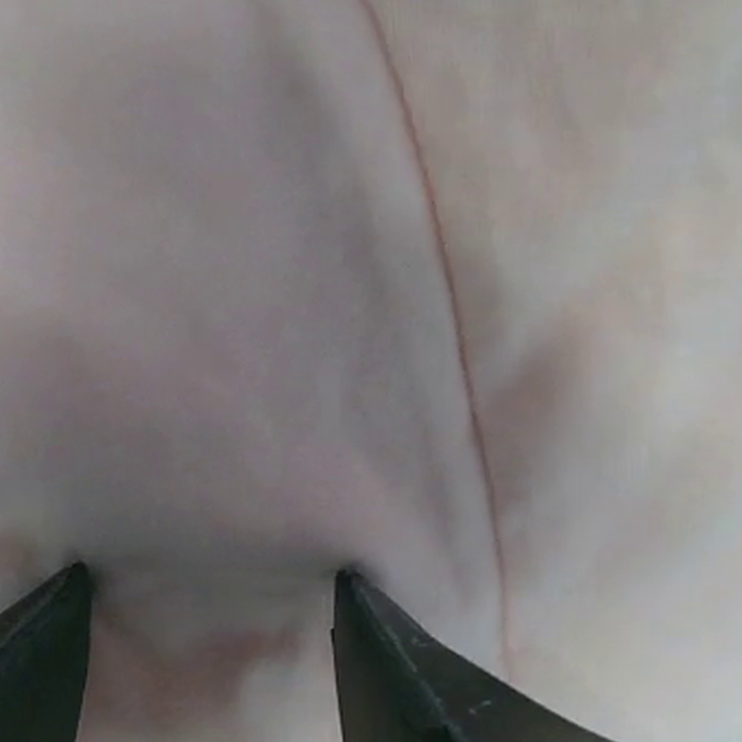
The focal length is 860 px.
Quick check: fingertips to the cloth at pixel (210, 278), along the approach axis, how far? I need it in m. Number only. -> 0.025
